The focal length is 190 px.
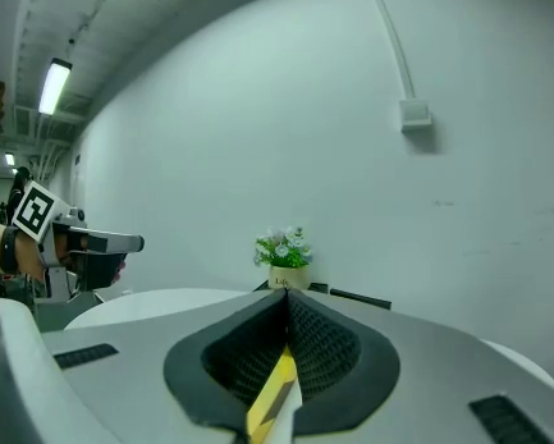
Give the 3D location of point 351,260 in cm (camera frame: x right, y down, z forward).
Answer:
(23.0, 12.4, 57.8)

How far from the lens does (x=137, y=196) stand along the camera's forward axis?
3.724ft

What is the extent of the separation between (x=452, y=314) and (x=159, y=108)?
1.700 m

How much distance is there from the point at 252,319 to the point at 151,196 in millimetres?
1224

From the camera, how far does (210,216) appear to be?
82.8 centimetres

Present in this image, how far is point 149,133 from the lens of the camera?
103.7 cm

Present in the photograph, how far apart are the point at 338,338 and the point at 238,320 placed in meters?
0.044

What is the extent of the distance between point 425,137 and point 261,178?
55.7 cm

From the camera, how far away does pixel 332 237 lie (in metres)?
0.598

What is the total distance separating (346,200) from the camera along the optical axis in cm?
56.6

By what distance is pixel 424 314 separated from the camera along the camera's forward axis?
48.5 cm

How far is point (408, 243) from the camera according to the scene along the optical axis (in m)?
0.495

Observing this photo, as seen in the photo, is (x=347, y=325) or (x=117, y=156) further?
(x=117, y=156)

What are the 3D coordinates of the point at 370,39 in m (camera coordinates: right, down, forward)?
(0.317, -0.625, 0.448)

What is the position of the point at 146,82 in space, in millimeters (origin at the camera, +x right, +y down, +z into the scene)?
(-985, -990, 1062)

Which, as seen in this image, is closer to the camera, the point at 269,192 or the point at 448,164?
the point at 448,164

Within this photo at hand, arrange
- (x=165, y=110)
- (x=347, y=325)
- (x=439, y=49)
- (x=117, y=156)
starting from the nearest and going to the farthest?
1. (x=347, y=325)
2. (x=439, y=49)
3. (x=165, y=110)
4. (x=117, y=156)

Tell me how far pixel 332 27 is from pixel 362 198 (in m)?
0.663

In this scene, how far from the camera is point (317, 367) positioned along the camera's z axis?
8.3 centimetres

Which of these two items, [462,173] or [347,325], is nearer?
[347,325]

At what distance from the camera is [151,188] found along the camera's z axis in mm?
1042

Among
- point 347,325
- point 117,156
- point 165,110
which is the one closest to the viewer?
point 347,325

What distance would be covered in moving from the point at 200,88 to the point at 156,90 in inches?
19.42
